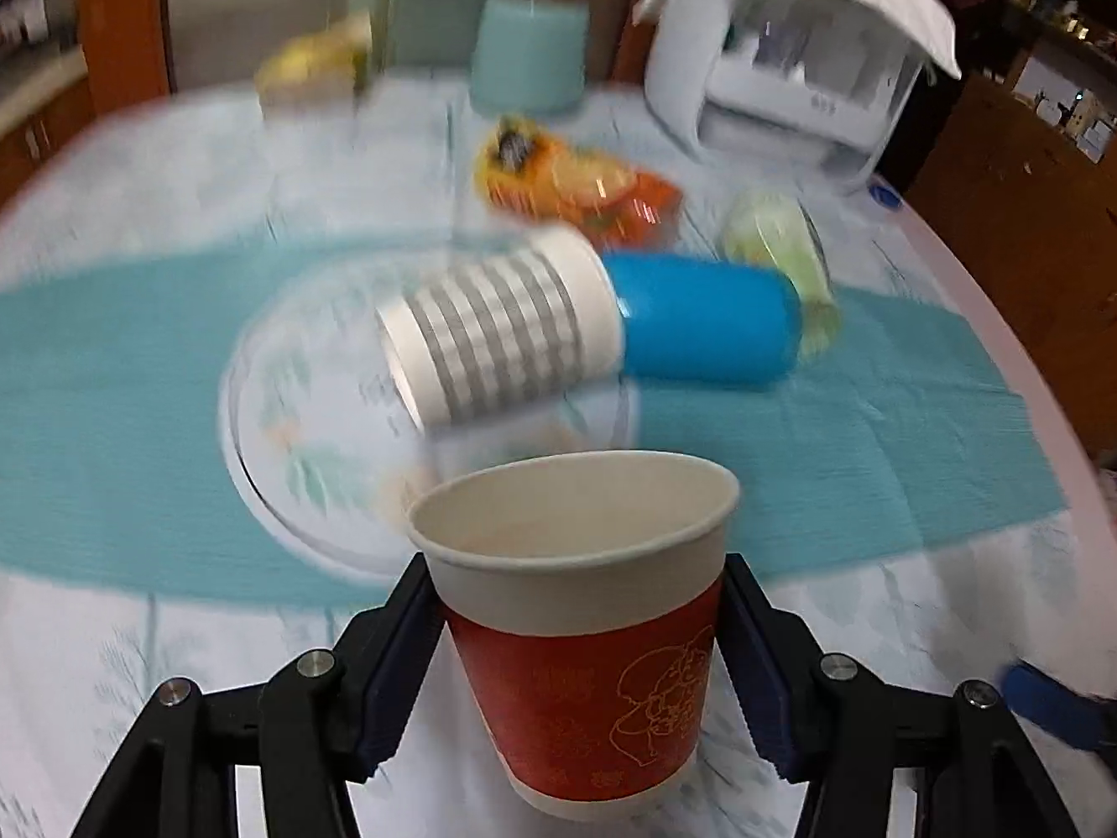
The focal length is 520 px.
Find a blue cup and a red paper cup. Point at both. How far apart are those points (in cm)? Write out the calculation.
Blue cup: pixel (699, 320), depth ≈ 22.0 cm
Red paper cup: pixel (573, 570), depth ≈ 7.7 cm
Offset in the image plane ≈ 9.0 cm
Depth offset = 22.0 − 7.7 = 14.3 cm
Straight-line distance = √(offset in the image plane² + depth offset²) = √(9.0² + 14.3²) = 16.9 cm
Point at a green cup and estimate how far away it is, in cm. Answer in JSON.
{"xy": [531, 36], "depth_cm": 36.2}
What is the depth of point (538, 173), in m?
0.282
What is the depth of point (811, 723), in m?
0.063
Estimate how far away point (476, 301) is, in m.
0.185
